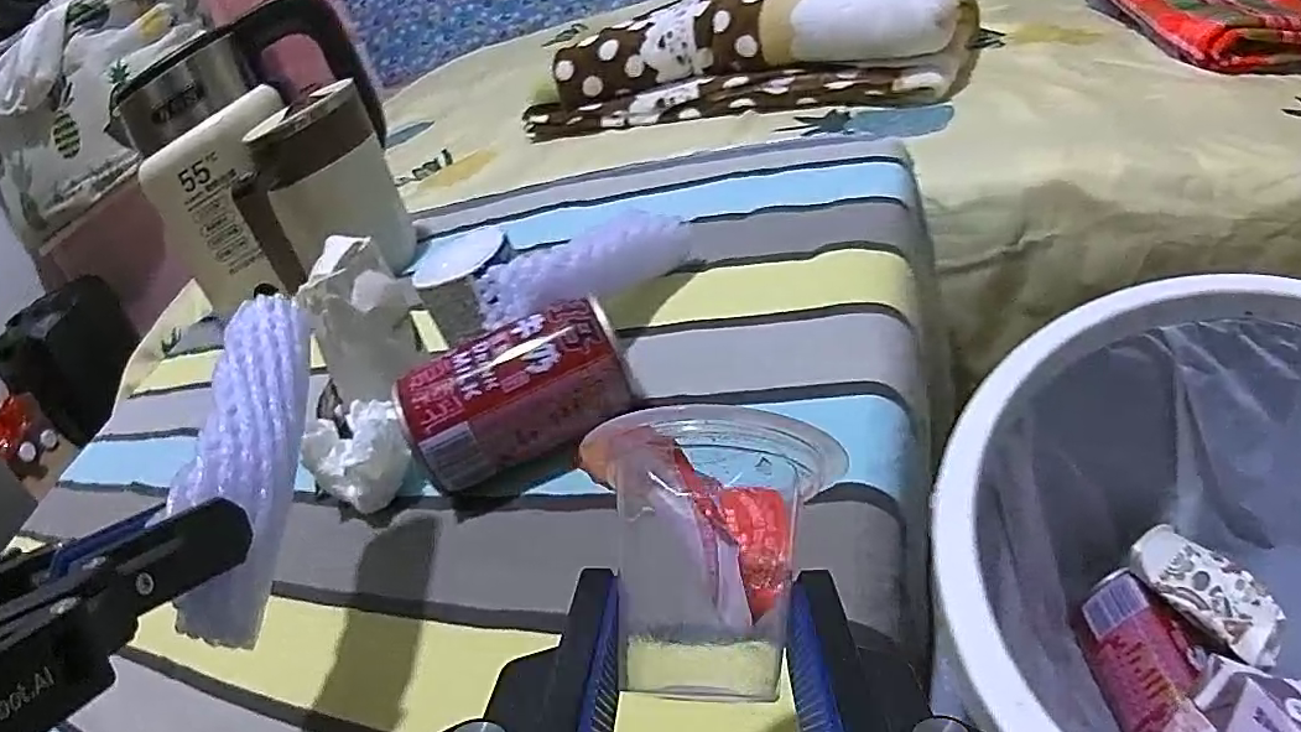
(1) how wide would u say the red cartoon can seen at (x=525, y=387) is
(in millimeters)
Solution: 50 mm
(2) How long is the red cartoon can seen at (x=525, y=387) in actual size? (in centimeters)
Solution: 8.3 cm
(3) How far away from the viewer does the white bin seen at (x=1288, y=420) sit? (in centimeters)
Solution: 25.5 cm
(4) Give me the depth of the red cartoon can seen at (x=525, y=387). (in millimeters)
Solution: 267 mm
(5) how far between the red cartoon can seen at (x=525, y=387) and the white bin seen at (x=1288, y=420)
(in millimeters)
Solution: 316 mm
